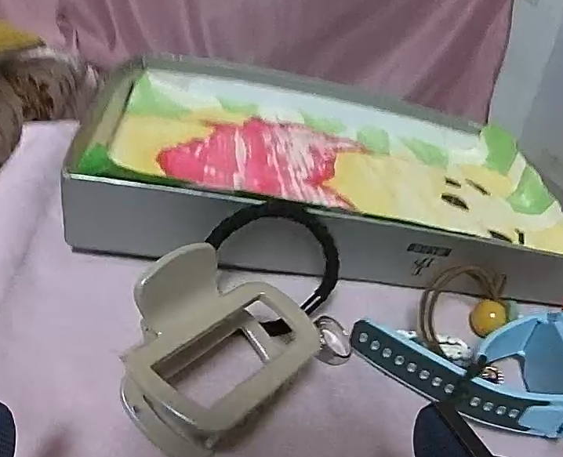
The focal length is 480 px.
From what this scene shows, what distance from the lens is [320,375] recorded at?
177 millimetres

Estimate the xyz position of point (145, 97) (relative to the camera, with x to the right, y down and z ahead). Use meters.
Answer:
(-0.105, -0.105, 0.362)

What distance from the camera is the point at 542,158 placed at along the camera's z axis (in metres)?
1.43

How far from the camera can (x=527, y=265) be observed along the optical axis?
0.759ft

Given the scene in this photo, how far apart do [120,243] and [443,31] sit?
4.416ft

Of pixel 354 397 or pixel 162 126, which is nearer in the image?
pixel 354 397

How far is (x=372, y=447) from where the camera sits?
0.15 metres

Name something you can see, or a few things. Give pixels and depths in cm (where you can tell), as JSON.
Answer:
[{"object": "yellow bead", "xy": [484, 313], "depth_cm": 21.8}, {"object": "light blue watch", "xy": [529, 356], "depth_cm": 20.0}, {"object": "black hair tie", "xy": [302, 231]}]

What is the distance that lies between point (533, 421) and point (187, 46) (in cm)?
128.9

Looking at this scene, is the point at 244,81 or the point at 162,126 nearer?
the point at 162,126

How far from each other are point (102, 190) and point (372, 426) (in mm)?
137

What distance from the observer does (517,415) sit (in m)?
0.16

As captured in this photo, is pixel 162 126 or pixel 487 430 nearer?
pixel 487 430

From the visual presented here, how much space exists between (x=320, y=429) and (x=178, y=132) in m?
0.23

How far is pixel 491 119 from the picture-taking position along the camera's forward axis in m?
1.49

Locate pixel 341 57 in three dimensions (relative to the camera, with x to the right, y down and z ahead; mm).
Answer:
(179, -483, 1304)

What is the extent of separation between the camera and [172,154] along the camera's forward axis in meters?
0.29

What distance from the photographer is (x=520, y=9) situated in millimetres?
1281
